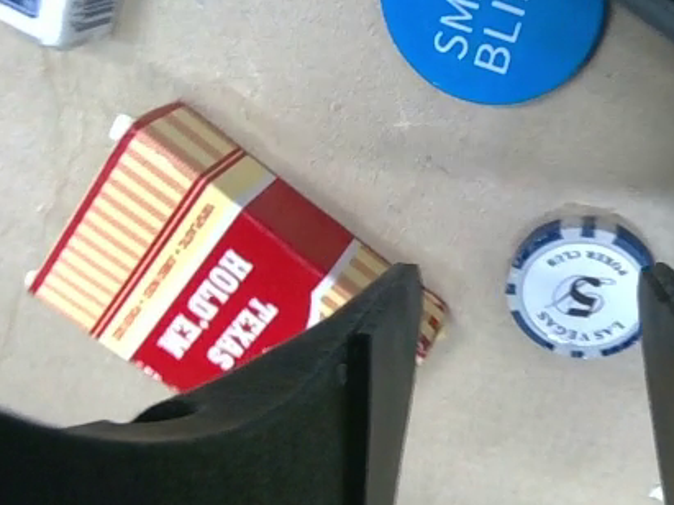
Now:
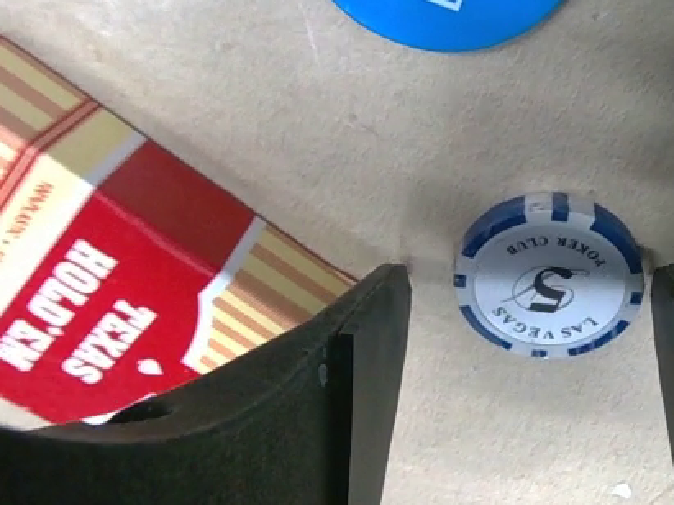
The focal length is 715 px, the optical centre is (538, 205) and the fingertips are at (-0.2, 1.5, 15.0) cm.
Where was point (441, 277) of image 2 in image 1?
[497, 287]
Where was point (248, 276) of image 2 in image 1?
[348, 280]
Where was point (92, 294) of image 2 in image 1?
[233, 293]
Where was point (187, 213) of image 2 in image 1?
[305, 231]
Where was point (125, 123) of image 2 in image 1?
[263, 166]
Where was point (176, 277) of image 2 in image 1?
[295, 279]
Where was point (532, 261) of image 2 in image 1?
[568, 272]
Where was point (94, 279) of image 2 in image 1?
[236, 281]
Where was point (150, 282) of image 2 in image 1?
[275, 283]
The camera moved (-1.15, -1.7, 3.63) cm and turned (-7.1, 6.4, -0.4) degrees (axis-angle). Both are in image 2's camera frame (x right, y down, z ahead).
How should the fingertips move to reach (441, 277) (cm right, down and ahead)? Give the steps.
Match in image 1: (497, 287)
Lens distortion: small
Corrected for the turn = (497, 287) rotated by (7.1, -6.4, 0.4) degrees = (416, 198)
Parallax in y = 198 - 277 = -79 px
Pixels from centre = 198 - 205 = -7 px
Depth = (focal length · move down - pixels from centre · move ahead) / parallax = (715 · (-1.7) - (-7) · 3.63) / (-79) = (-1215.5 - (-25.41)) / (-79) = -1190.09 / (-79) = 15.1 cm
Right of the camera = (x - centre x) · depth / focal length = (441 - 538) · 15.1 / 715 = -2.0 cm
Down from the camera = (y - centre y) · depth / focal length = (277 - 205) · 15.1 / 715 = 1.5 cm
From the fingertips = (right, down, depth) - fingertips = (-2.0, 1.5, 15.1) - (-0.2, 1.5, 15.0) = (-1.8, 0.0, 0.1) cm
Would the fingertips close on that exact spot? yes
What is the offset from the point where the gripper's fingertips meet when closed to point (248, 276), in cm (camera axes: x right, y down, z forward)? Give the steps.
Match in image 1: (348, 280)
Lens distortion: small
Corrected for the turn = (348, 280) rotated by (7.1, -6.4, 0.4) degrees = (260, 191)
Parallax in y = 191 - 276 = -85 px
Pixels from centre = 191 - 205 = -14 px
Depth = (focal length · move down - pixels from centre · move ahead) / parallax = (715 · (-1.7) - (-14) · 3.63) / (-85) = (-1215.5 - (-50.82)) / (-85) = -1164.68 / (-85) = 13.7 cm
Right of the camera = (x - centre x) · depth / focal length = (248 - 538) · 13.7 / 715 = -5.6 cm
Down from the camera = (y - centre y) · depth / focal length = (276 - 205) · 13.7 / 715 = 1.4 cm
From the fingertips = (right, down, depth) - fingertips = (-5.6, 1.4, 13.7) - (-0.2, 1.5, 15.0) = (-5.4, -0.1, -1.3) cm
Would the fingertips close on that exact spot? no
